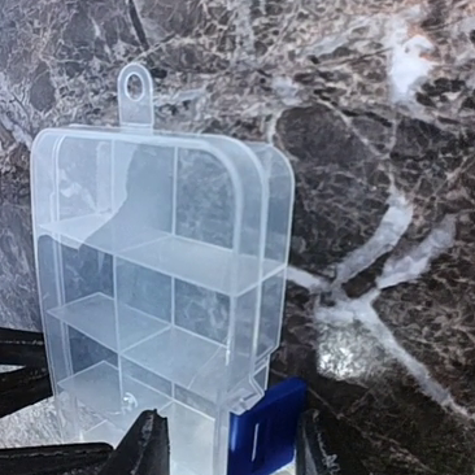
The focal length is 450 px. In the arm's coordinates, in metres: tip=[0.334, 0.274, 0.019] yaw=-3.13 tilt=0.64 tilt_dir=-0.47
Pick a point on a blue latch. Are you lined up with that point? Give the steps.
Blue latch: at (262, 434)
Spot straight below the gripper: (233, 430)
Gap right in the image ≈ 0.010 m
Gap up in the image ≈ 0.005 m
Image right, in the arm's axes = (cos(yaw), sin(yaw)) = (cos(-3.13), sin(-3.13)) = (-1.000, -0.012)
Image up, in the arm's axes = (-sin(yaw), cos(yaw)) = (0.012, -1.000)
Move = gap right · image right + gap up · image up = 0.010 · (-1.000, -0.012) + 0.005 · (0.012, -1.000) = (-0.010, -0.005) m
Goal = tip + move = (0.334, 0.274) + (-0.010, -0.005) = (0.324, 0.269) m
Distance to move = √((-0.010)² + (-0.005)²) = 0.011 m
Lined up (within 0.02 m)? 0.011 < 0.02, so yes
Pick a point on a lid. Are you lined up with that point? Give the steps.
Lid: at (161, 229)
Spot straight below the gripper: (233, 430)
Gap right in the image ≈ -0.024 m
Gap up in the image ≈ 0.043 m
Image right, in the arm's axes = (cos(yaw), sin(yaw)) = (cos(-3.13), sin(-3.13)) = (-1.000, -0.012)
Image up, in the arm's axes = (-sin(yaw), cos(yaw)) = (0.012, -1.000)
Move = gap right · image right + gap up · image up = -0.024 · (-1.000, -0.012) + 0.043 · (0.012, -1.000) = (0.025, -0.043) m
Goal = tip + move = (0.334, 0.274) + (0.025, -0.043) = (0.359, 0.231) m
Distance to move = √(0.025² + (-0.043)²) = 0.050 m
Lined up (within 0.02 m)? 0.050 ≥ 0.02, so no
